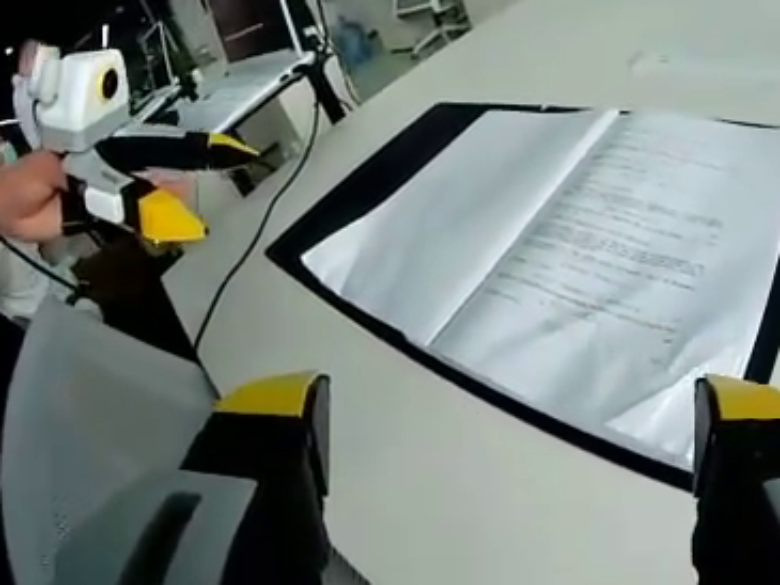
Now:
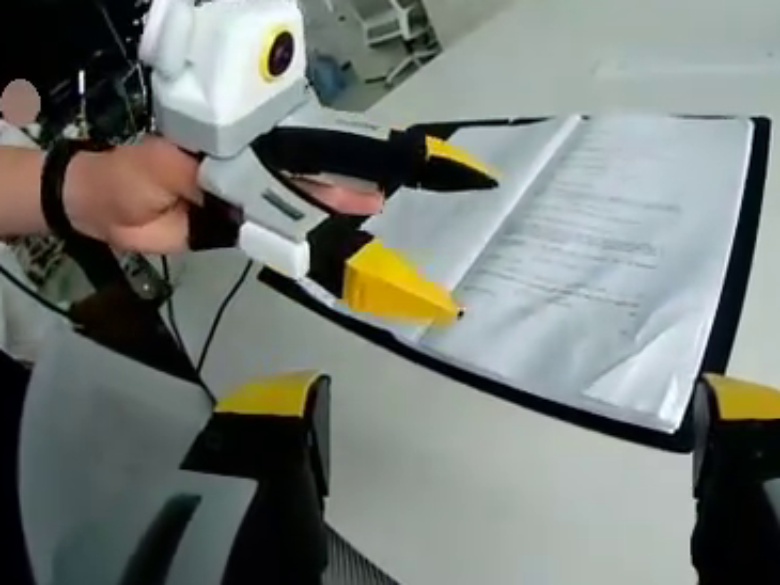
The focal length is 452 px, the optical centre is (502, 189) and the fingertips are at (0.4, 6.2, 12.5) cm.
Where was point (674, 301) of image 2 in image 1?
[712, 330]
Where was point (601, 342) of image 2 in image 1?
[631, 369]
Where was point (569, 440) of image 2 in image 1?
[587, 472]
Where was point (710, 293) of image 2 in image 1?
[750, 324]
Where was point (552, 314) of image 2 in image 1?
[580, 332]
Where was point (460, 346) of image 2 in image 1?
[477, 357]
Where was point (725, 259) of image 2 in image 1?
[767, 286]
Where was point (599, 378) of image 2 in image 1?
[627, 410]
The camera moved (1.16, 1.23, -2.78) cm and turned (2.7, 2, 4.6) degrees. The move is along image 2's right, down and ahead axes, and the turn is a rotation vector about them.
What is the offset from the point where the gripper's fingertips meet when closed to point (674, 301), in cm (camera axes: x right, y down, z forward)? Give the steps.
Same point in image 1: (712, 330)
Lens distortion: too large to triangulate
Estimated depth: about 25.3 cm
Right of the camera: about 10.3 cm
Down from the camera: about 6.8 cm
From the fingertips = (right, down, depth) - fingertips = (10.3, 6.8, 25.3) - (0.4, 6.2, 12.5) = (9.9, 0.6, 12.8) cm
Would the fingertips close on that exact spot? no
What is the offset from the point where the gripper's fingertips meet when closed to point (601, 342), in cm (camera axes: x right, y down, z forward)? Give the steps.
Same point in image 1: (631, 369)
Lens distortion: too large to triangulate
Estimated depth: about 24.8 cm
Right of the camera: about 5.7 cm
Down from the camera: about 8.9 cm
From the fingertips = (right, down, depth) - fingertips = (5.7, 8.9, 24.8) - (0.4, 6.2, 12.5) = (5.3, 2.7, 12.3) cm
Would the fingertips close on that exact spot? no
